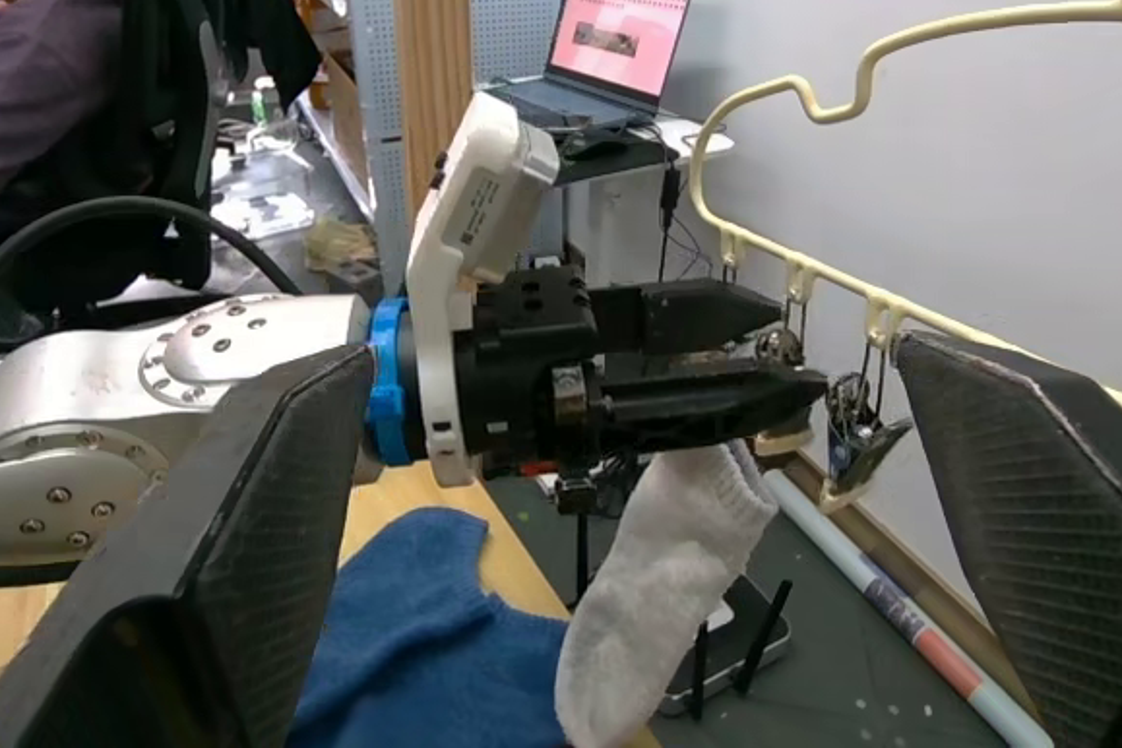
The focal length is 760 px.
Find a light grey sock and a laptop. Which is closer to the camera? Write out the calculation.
Light grey sock: pixel (698, 510), depth ≈ 25.9 cm
Laptop: pixel (621, 16), depth ≈ 130.7 cm
Comparison: 25.9 < 130.7
Closer to the camera: light grey sock
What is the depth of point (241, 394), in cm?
8.3
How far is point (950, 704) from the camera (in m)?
0.968
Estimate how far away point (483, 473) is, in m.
0.227
